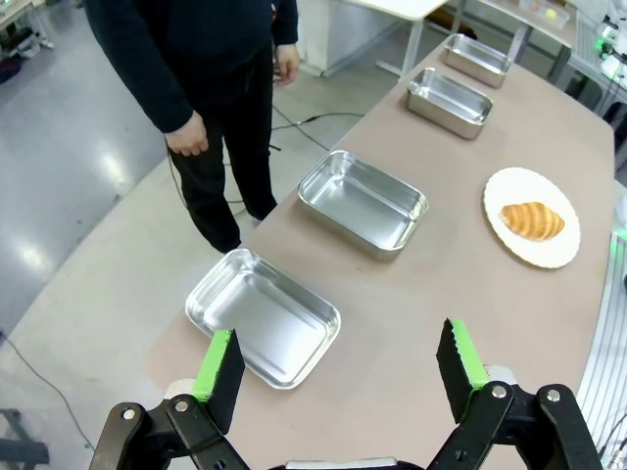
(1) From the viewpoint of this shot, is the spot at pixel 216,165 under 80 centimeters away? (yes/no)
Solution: No.
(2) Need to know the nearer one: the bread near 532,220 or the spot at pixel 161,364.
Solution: spot at pixel 161,364
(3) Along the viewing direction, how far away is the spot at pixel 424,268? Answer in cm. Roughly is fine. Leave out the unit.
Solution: 54
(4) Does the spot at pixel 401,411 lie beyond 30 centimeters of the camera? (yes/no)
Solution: Yes.
